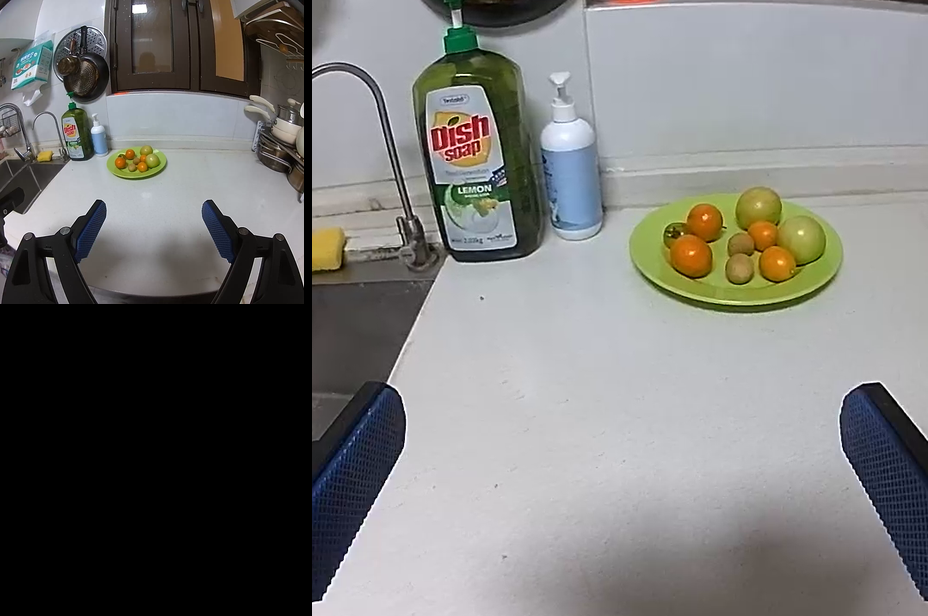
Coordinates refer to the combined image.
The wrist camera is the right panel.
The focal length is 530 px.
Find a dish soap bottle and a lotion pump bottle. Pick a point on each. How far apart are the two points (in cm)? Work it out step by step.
Dish soap bottle: at (479, 177), depth ≈ 52.4 cm
Lotion pump bottle: at (571, 186), depth ≈ 57.0 cm
Offset in the image plane ≈ 9.1 cm
Depth offset = 57.0 − 52.4 = 4.6 cm
Total distance = √(offset in the image plane² + depth offset²) = √(9.1² + 4.6²) = 10.2 cm
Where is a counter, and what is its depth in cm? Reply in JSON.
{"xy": [629, 427], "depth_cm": 36.3}
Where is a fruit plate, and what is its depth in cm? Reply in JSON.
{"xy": [737, 293], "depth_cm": 47.0}
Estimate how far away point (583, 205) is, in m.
0.58
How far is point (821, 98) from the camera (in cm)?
62.1
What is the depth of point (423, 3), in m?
0.55
